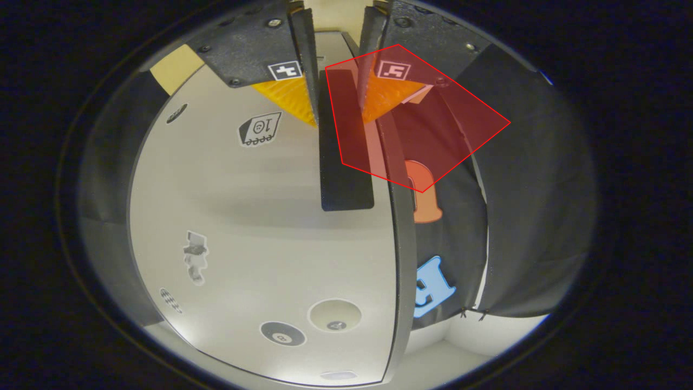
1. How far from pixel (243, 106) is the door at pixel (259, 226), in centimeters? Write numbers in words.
Sixteen centimetres.
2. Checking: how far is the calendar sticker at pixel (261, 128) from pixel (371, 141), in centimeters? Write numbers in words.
Eleven centimetres.
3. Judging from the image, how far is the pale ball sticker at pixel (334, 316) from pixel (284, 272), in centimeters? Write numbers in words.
Seven centimetres.
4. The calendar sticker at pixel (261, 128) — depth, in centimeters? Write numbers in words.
Sixteen centimetres.
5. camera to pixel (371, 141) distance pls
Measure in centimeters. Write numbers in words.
Sixteen centimetres.
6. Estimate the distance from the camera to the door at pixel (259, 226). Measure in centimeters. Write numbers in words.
Thirteen centimetres.
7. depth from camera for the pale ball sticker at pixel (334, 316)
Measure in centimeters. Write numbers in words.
Twelve centimetres.
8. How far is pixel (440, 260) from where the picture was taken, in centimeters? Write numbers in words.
Sixty-seven centimetres.
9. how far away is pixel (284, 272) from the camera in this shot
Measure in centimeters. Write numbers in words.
Thirteen centimetres.
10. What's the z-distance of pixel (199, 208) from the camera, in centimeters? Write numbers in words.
Thirteen centimetres.
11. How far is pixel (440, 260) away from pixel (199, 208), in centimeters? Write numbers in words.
Eighty-eight centimetres.
